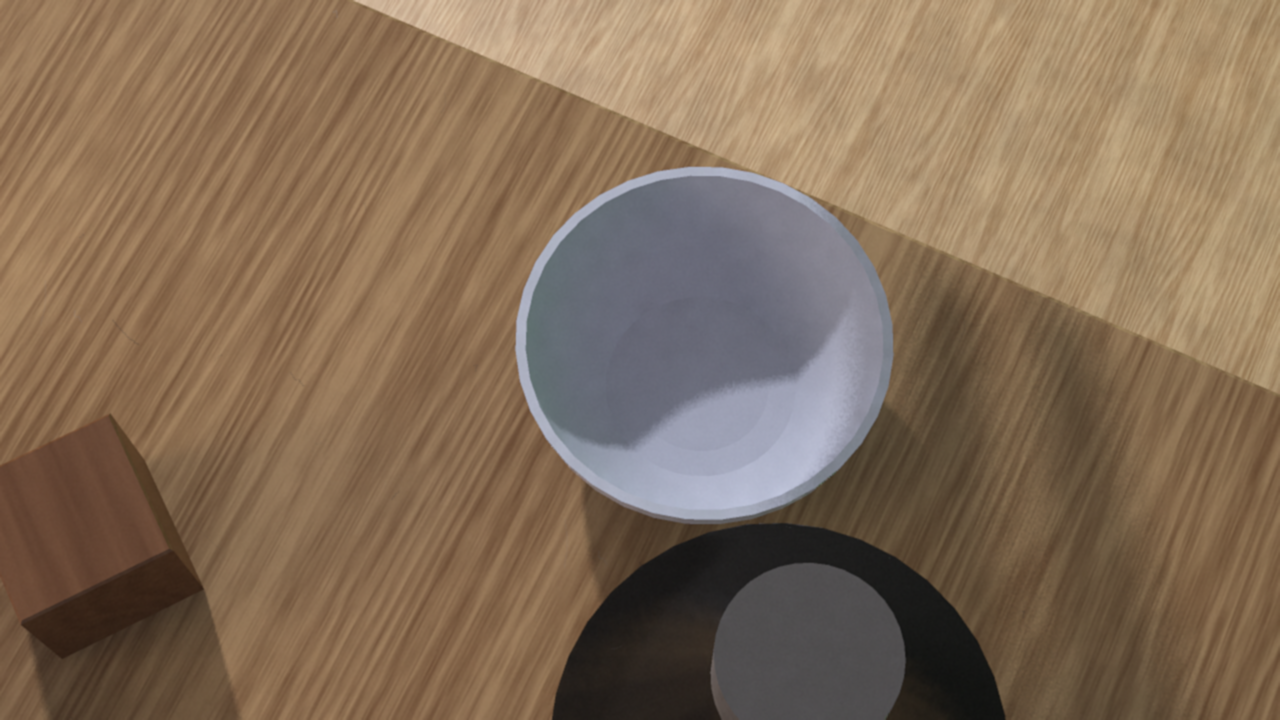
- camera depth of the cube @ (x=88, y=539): 0.609 m
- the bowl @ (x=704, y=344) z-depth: 0.676 m
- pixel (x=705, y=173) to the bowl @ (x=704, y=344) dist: 0.059 m
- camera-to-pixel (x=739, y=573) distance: 0.381 m
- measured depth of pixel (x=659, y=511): 0.611 m
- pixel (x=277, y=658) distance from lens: 0.644 m
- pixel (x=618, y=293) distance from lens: 0.672 m
